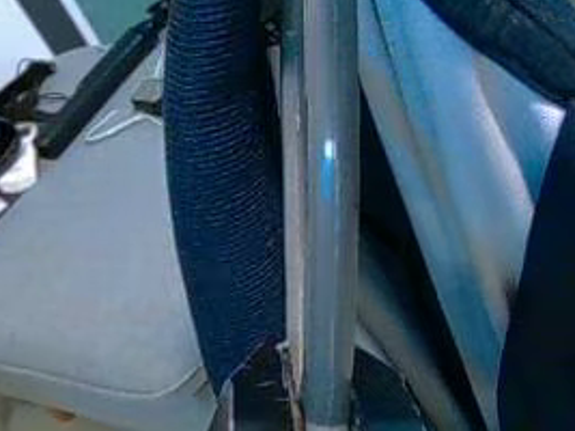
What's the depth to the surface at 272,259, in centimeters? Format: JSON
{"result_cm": 11.7}
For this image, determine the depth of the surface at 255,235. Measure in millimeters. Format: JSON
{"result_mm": 117}
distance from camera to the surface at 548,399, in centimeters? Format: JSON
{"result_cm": 11.8}
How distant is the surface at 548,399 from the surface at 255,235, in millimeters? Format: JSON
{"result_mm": 45}
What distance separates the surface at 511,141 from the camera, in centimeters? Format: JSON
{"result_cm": 11.7}
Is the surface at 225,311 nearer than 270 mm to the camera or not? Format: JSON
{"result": true}
